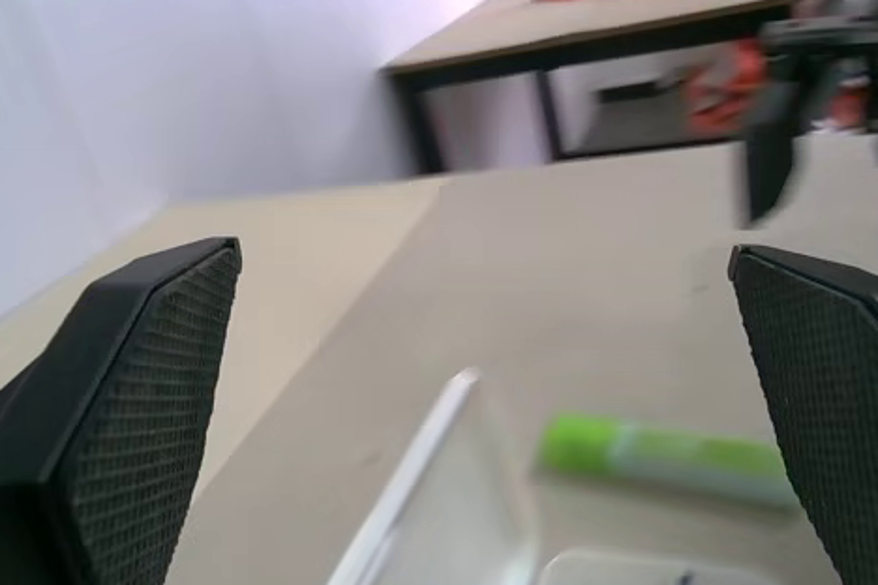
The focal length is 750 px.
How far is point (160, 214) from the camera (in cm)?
84.0
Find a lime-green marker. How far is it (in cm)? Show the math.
Pixel: (728, 467)
Edges: (668, 485), (677, 429)
Size in pixels = √((677 - 668)² + (485 - 429)²) = 57 px
Real size ≈ 2.6 cm
Distance from the camera = focal length · real size / size in pixels = 750 · 2.6 / 57 = 34.2 cm
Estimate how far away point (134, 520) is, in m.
0.07
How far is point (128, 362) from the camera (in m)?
0.07
